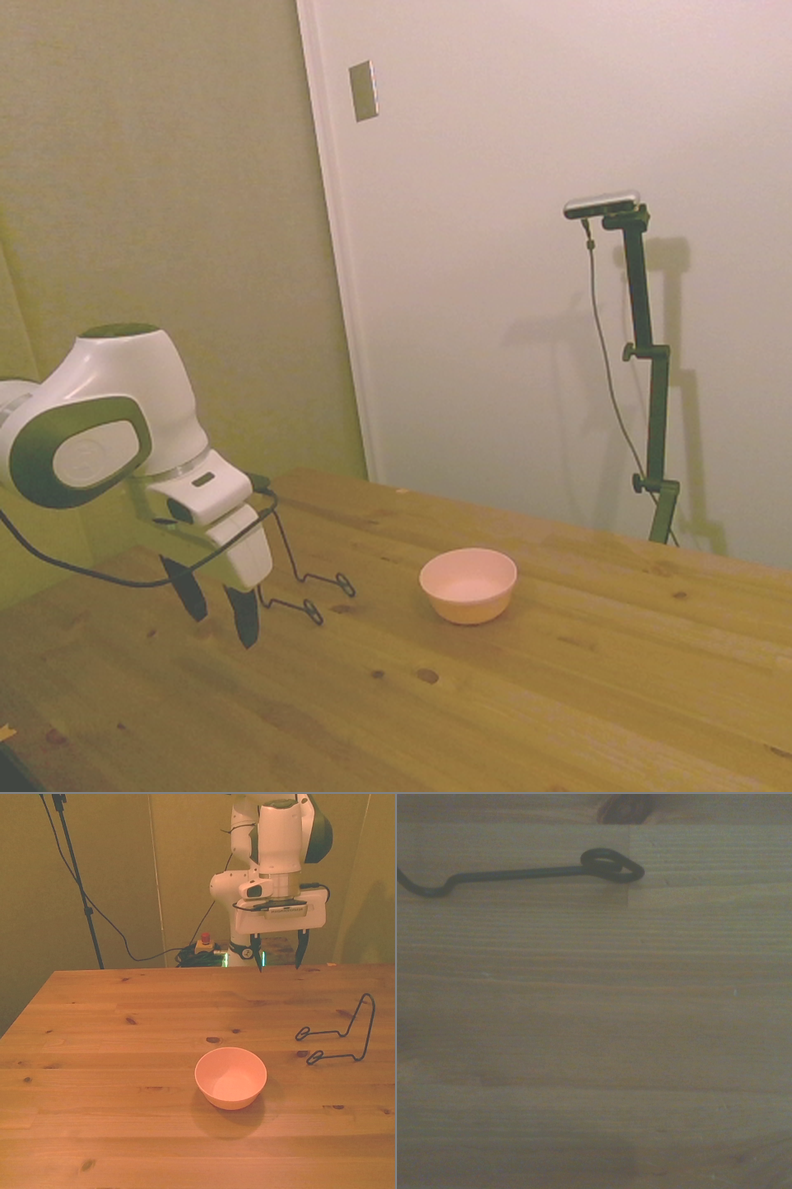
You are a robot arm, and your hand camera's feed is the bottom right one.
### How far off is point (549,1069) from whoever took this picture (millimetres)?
250

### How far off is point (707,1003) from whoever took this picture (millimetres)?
251

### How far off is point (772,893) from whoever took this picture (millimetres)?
259

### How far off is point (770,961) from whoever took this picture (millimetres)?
253

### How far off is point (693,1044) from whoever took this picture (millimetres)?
248

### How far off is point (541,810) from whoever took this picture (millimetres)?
275

